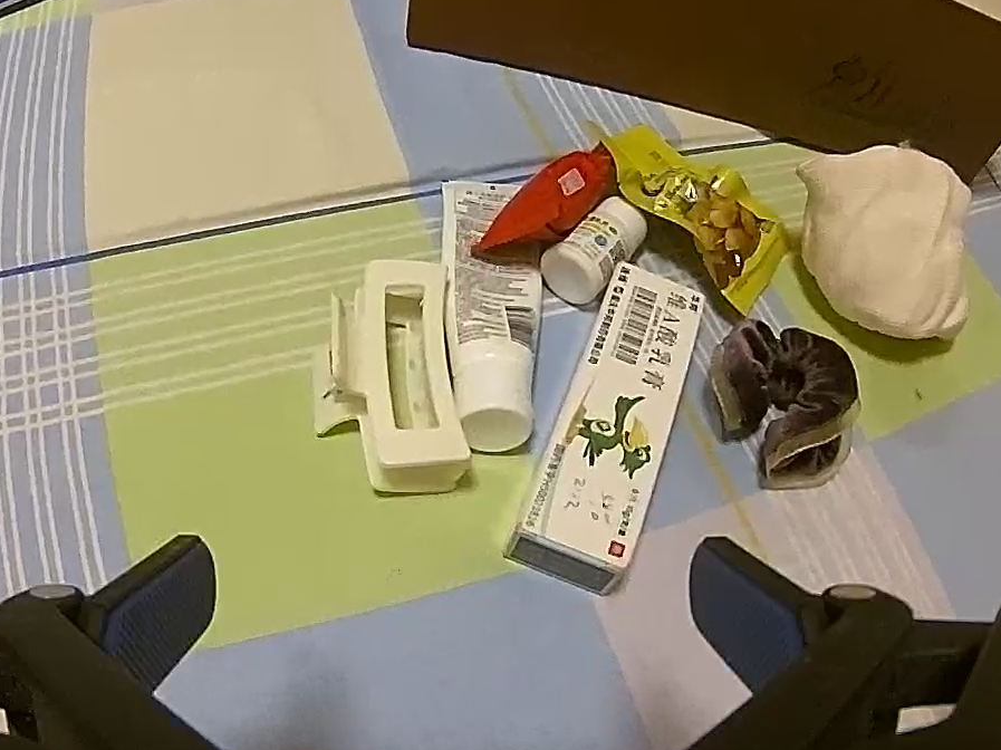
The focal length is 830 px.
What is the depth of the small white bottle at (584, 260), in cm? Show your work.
Physical size ≈ 5.2 cm
Edge pixels: (553, 292), (637, 208)
Size in the image = √((637 - 553)² + (292 - 208)²) = 119 px
Depth = focal length · physical size / size in the image = 830 · 5.2 / 119 = 36.3 cm
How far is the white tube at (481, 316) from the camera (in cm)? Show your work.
Physical size ≈ 3.7 cm
Edge pixels: (446, 318), (540, 314)
Size in the image = √((540 - 446)² + (318 - 314)²) = 94 px
Depth = focal length · physical size / size in the image = 830 · 3.7 / 94 = 32.7 cm
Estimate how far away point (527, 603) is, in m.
0.273
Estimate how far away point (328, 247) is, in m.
0.346
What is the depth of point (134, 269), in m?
0.328
